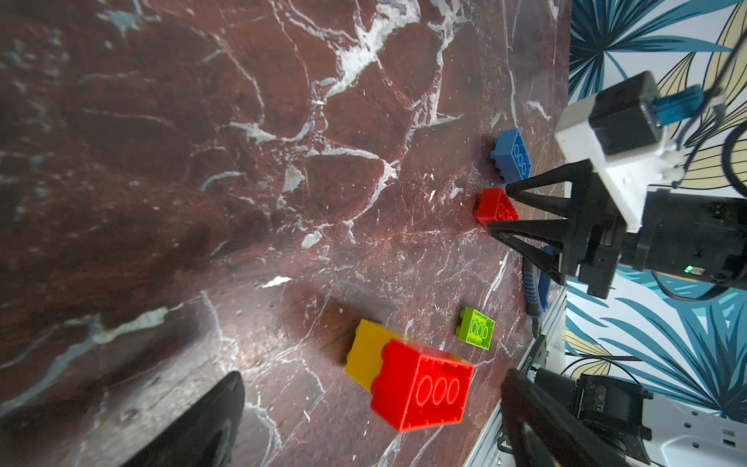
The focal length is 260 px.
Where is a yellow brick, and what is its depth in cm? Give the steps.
Location: (372, 336)
Edge pixels: (351, 378), (383, 327)
Apparent span = √((383 - 351)² + (378 - 327)²) = 60 px
Actual span ≈ 3.6 cm
Distance = focal length · actual span / apparent span = 260 · 3.6 / 60 = 15.6 cm
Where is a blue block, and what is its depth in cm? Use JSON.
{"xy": [509, 156], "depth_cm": 28.0}
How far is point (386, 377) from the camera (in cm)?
12.7
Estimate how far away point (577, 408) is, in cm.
37.6
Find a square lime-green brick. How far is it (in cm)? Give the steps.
Location: (476, 328)
Edge pixels: (469, 343), (481, 313)
Apparent span = √((481 - 469)² + (343 - 313)²) = 32 px
Actual span ≈ 3.4 cm
Distance = focal length · actual span / apparent span = 260 · 3.4 / 32 = 27.6 cm
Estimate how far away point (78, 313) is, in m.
0.09
